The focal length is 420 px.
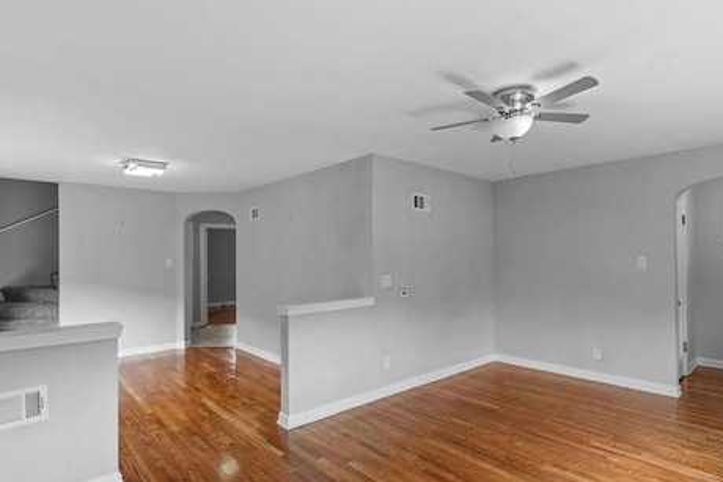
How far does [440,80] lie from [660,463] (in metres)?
2.94

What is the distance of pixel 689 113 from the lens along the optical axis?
2.95 m

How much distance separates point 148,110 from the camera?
3.03 m

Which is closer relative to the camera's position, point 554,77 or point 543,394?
point 554,77

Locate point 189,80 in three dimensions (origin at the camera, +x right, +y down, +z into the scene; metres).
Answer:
(-0.96, -0.91, 2.52)

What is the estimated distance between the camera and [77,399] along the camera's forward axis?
8.70 ft

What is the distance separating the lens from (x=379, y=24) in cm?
187

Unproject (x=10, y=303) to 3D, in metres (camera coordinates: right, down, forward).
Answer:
(-4.43, 0.81, 5.70)

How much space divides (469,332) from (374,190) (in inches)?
89.7

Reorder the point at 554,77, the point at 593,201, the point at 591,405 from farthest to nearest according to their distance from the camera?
the point at 593,201 → the point at 591,405 → the point at 554,77

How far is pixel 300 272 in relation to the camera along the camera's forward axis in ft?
17.2

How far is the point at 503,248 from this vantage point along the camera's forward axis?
555 centimetres

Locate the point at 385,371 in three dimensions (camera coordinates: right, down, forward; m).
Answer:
(0.27, 1.34, 4.28)

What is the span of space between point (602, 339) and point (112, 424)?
4628 millimetres

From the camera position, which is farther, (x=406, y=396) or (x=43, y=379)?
(x=406, y=396)

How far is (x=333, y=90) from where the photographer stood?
2627 millimetres

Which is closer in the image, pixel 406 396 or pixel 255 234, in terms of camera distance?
pixel 406 396

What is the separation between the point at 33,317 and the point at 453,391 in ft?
17.8

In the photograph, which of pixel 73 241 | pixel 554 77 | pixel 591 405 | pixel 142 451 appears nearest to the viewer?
pixel 554 77

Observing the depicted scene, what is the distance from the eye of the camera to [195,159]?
4.47 m

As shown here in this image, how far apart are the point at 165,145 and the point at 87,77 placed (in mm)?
1478

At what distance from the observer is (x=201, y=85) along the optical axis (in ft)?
8.49

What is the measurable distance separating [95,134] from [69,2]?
6.94ft
